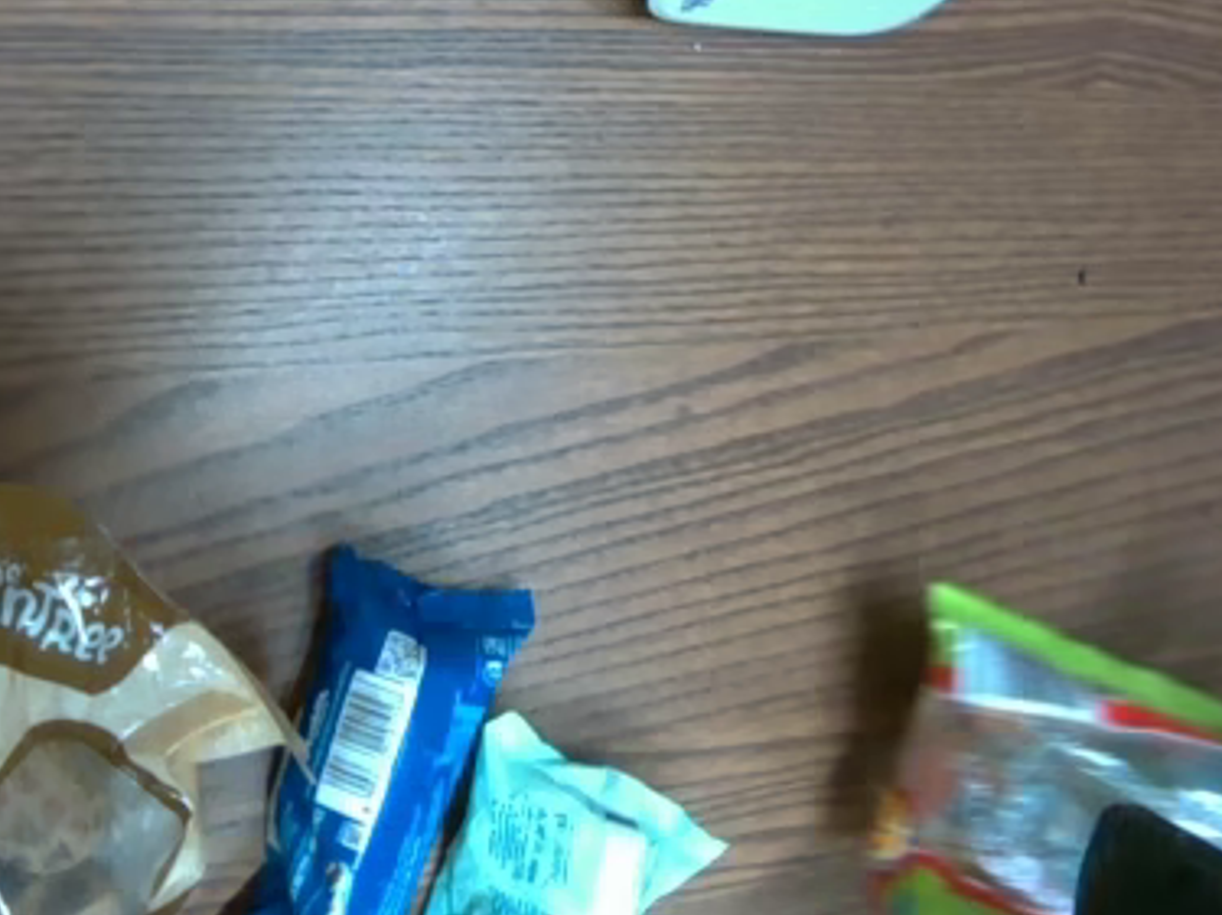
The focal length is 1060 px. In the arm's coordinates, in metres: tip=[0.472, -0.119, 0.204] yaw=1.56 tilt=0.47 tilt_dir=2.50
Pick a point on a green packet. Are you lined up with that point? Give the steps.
Green packet: pixel (1057, 731)
Spot straight below the gripper: (286, 548)
Gap right in the image ≈ 0.220 m
Gap up in the image ≈ -0.055 m
Image right, in the arm's axes = (cos(yaw), sin(yaw)) = (cos(1.56), sin(1.56)) = (0.011, 1.000)
Image up, in the arm's axes = (-sin(yaw), cos(yaw)) = (-1.000, 0.011)
Move = gap right * image right + gap up * image up = 0.220 * (0.011, 1.000) + (-0.055) * (-1.000, 0.011) = (0.057, 0.219) m
Goal = tip + move = (0.472, -0.119) + (0.057, 0.219) = (0.529, 0.100) m
Length of the move = sqrt(0.057^2 + 0.219^2) = 0.226 m
Lined up (within 0.02 m)? 0.226 >= 0.02, so no
